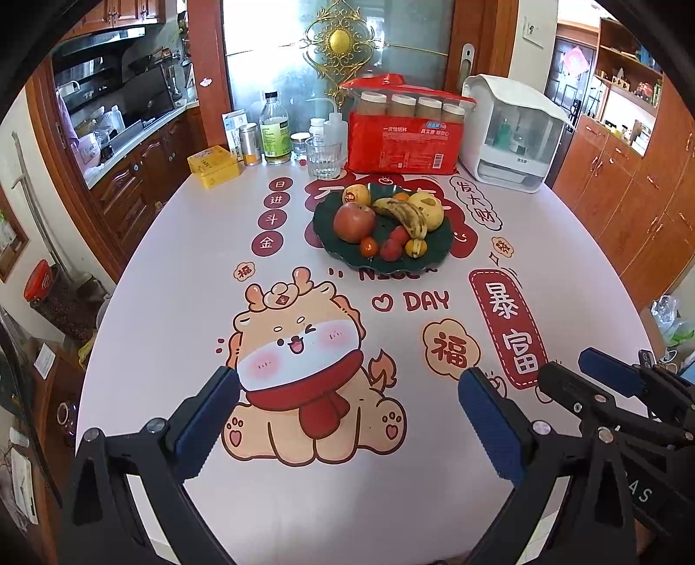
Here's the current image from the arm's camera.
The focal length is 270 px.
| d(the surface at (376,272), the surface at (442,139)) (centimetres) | 39.3 |
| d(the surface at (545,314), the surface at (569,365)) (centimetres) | 9.8 |
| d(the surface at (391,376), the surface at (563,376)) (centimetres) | 21.5 |
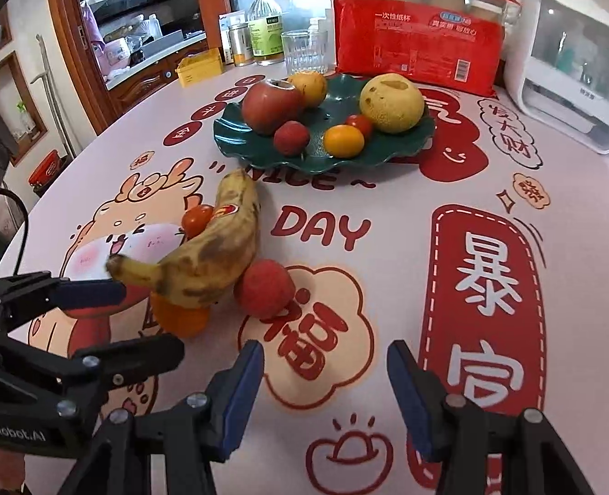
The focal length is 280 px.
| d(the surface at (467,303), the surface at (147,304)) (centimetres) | 22.4 |
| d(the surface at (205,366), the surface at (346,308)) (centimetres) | 9.3 |
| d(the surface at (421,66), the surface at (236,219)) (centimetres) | 42.2 |
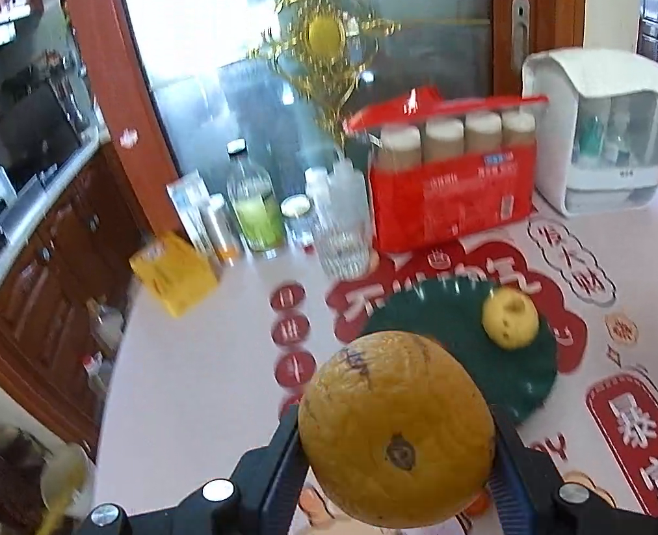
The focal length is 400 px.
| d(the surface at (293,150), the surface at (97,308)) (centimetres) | 122.8 |
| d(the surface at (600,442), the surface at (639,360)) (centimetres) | 13.9 |
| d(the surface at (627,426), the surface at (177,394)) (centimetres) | 57.5 |
